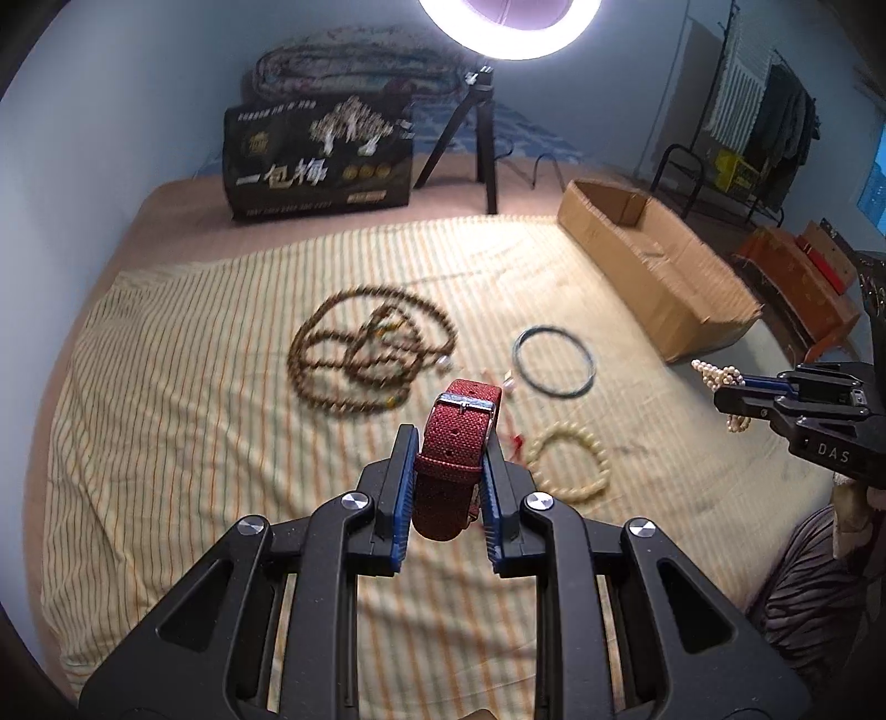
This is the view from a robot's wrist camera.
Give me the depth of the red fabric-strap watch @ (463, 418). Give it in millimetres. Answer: The depth is 103 millimetres.
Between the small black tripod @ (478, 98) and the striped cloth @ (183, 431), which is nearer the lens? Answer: The striped cloth is closer.
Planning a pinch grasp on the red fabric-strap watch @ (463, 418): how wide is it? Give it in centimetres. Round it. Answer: Something like 2 centimetres.
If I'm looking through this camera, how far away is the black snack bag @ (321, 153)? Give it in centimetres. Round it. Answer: Somewhere near 33 centimetres.
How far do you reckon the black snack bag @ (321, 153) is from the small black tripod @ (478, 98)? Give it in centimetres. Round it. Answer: The distance is about 20 centimetres.
